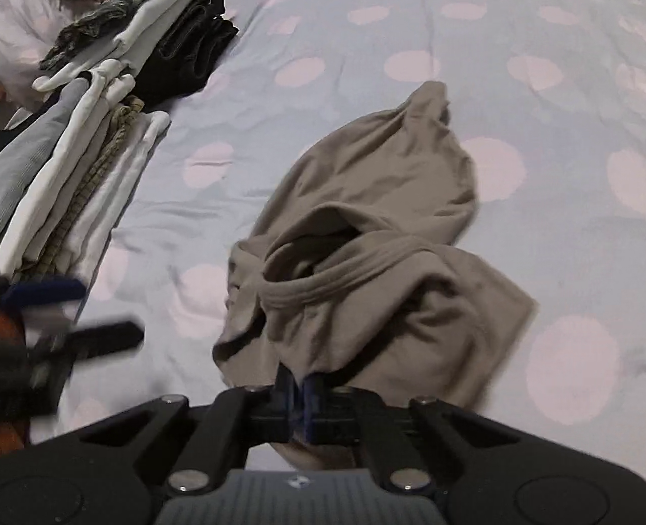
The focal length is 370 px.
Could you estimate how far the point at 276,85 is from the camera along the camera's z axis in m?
0.469

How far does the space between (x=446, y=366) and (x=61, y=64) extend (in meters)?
0.705

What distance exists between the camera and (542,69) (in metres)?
0.348

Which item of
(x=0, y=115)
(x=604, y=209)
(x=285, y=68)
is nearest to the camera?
(x=604, y=209)

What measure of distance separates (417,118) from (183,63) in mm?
400

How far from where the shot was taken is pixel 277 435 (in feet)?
0.293

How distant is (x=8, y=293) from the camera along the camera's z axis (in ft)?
0.534

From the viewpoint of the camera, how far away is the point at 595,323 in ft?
0.690

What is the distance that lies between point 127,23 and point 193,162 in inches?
10.22

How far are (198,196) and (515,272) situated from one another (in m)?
0.326

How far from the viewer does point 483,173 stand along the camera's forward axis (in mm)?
301

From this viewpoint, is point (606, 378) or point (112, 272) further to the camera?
point (112, 272)

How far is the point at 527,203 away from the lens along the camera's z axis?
0.274 meters

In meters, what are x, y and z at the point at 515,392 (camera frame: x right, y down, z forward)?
(0.124, 0.081, 0.209)

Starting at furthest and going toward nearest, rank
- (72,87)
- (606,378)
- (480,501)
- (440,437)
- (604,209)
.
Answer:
1. (72,87)
2. (604,209)
3. (606,378)
4. (440,437)
5. (480,501)

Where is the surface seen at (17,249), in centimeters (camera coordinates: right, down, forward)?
(-30.7, -1.7, 29.1)

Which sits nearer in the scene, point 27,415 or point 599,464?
point 599,464

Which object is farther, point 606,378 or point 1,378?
point 606,378

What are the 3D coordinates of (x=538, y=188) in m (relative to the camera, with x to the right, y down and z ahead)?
(0.181, -0.064, 0.277)

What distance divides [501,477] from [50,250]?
1.483 ft

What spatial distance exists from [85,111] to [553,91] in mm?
543

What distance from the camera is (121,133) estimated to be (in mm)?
432

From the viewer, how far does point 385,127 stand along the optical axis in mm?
340
